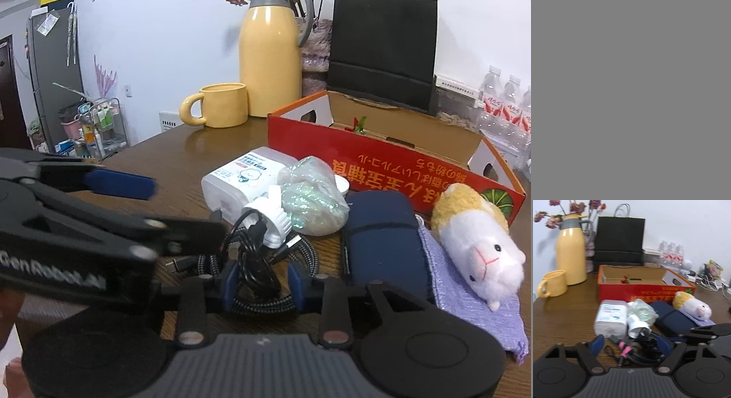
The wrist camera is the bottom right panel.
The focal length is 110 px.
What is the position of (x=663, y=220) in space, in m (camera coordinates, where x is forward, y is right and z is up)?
(0.593, 0.206, 0.525)

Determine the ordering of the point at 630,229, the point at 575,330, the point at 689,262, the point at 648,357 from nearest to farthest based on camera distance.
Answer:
the point at 648,357, the point at 575,330, the point at 630,229, the point at 689,262

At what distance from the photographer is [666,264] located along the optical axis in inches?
27.54

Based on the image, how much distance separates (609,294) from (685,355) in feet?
0.829

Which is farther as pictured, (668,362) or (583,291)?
(583,291)

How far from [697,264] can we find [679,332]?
0.790m

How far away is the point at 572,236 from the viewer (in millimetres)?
357

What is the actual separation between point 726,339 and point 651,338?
4.84 inches

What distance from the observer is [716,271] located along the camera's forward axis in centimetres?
77.8

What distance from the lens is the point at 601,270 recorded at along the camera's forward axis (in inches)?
16.57

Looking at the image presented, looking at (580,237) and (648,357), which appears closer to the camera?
(648,357)

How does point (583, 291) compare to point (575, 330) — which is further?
point (583, 291)

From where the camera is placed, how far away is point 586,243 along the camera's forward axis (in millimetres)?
503

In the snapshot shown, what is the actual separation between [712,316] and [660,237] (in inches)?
22.73

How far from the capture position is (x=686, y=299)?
0.922ft

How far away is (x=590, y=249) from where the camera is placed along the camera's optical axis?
0.533 metres

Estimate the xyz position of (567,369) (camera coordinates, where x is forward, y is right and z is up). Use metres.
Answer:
(0.049, -0.039, -0.041)

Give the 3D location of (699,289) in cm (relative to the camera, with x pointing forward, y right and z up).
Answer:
(56.0, 38.4, 6.1)

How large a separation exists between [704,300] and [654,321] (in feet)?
1.150

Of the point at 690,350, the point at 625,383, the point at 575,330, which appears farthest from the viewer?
the point at 575,330

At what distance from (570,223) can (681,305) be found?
1.654 feet

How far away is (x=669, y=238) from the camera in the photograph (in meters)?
0.660

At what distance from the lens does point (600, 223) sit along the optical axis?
47.8cm
